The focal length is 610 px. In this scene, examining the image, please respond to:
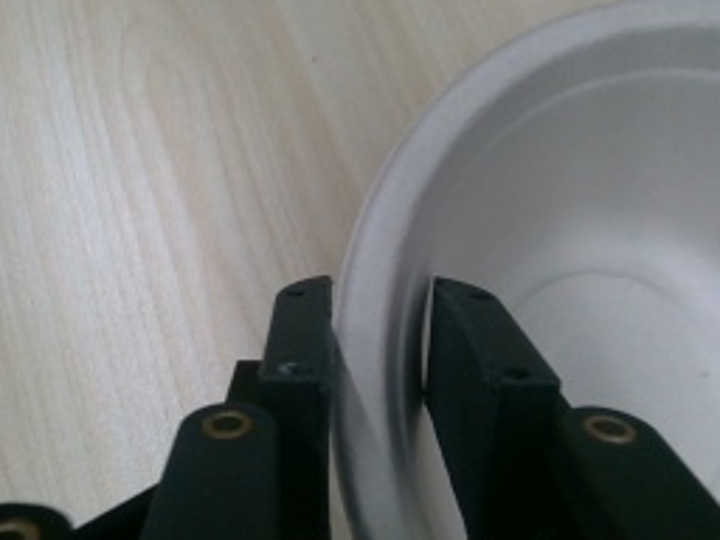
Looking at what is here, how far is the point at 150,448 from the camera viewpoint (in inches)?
5.10

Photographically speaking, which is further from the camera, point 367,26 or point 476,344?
point 367,26

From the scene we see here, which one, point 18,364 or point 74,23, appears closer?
point 18,364

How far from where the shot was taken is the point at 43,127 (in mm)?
146

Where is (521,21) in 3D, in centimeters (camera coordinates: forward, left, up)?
(16.1, -4.1, 6.4)

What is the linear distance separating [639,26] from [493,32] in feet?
0.184

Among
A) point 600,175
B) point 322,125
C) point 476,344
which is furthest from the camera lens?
point 322,125

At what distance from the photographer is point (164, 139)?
0.485 ft

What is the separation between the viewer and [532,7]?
0.533 feet

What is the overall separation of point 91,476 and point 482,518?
0.302ft

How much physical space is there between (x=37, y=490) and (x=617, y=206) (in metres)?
0.140

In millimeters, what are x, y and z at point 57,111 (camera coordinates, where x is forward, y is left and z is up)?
(148, 75, 40)

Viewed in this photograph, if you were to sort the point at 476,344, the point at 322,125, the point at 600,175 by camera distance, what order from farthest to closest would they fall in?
the point at 322,125
the point at 600,175
the point at 476,344

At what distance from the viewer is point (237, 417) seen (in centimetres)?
6.6

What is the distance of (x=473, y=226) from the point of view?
10.7 centimetres

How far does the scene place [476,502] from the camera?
73 mm

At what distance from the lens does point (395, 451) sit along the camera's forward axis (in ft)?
0.249

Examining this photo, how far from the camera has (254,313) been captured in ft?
0.454

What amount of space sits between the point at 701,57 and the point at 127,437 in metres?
0.135

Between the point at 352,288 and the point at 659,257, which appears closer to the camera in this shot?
the point at 352,288

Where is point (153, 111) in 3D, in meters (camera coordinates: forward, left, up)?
(0.149, 0.051, 0.039)

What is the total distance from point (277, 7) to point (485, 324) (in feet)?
0.376

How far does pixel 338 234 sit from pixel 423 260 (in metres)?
0.054
